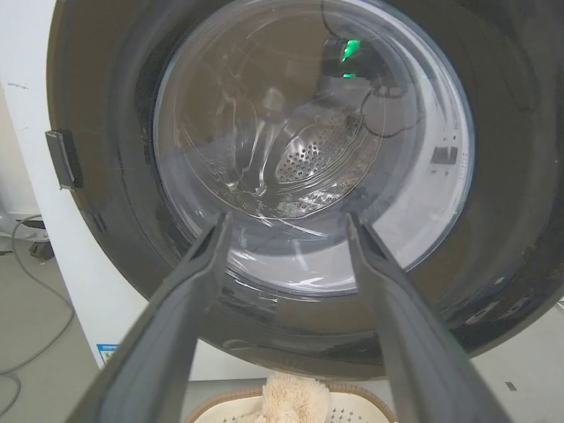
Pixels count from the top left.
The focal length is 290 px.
From where the picture was taken, the spot at pixel (35, 126) is about 301 mm away.
The spot at pixel (53, 101) has a depth from the camera of 268 mm.
The nearer to the camera, of the spot at pixel (20, 181) and the spot at pixel (202, 379), is the spot at pixel (202, 379).
The camera's distance to the spot at pixel (560, 341) comes out to 683 mm.
Between the spot at pixel (51, 359) and the spot at pixel (191, 143), the lens is nearest to the spot at pixel (191, 143).
The distance from the spot at pixel (20, 181) to the spot at pixel (191, 143) is 869 mm.
